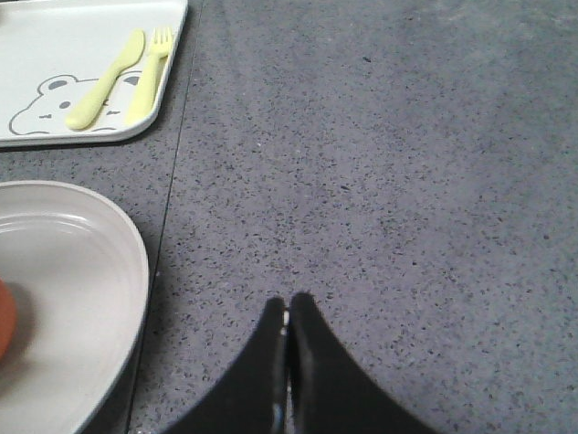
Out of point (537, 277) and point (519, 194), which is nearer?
point (537, 277)

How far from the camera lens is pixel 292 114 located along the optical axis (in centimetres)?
37.6

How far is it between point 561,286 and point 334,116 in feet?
0.669

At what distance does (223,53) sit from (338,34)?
122 millimetres

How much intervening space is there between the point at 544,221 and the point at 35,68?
0.460 m

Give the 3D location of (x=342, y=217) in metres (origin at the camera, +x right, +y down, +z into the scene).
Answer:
(0.036, 0.001, 0.296)

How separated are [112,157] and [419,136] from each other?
0.783 ft

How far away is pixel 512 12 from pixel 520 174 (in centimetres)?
26.3

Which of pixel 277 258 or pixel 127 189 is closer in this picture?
pixel 277 258

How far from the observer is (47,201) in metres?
0.294

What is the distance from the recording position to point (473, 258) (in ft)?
0.888

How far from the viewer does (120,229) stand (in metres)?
0.269

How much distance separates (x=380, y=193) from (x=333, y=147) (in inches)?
2.29

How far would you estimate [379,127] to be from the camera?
1.177ft

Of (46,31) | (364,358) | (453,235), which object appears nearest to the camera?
(364,358)

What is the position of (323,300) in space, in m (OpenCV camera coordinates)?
(0.020, 0.047, 0.256)

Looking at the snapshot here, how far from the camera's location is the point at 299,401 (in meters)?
0.083

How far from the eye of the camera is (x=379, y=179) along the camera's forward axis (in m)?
0.319

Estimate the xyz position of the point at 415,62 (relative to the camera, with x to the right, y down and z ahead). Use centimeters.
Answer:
(11.9, -14.5, 42.3)

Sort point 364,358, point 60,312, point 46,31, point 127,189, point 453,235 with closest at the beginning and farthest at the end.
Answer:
point 364,358, point 60,312, point 453,235, point 127,189, point 46,31

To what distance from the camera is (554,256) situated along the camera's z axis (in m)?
0.269

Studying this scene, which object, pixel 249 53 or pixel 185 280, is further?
pixel 249 53

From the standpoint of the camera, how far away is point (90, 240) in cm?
29.0
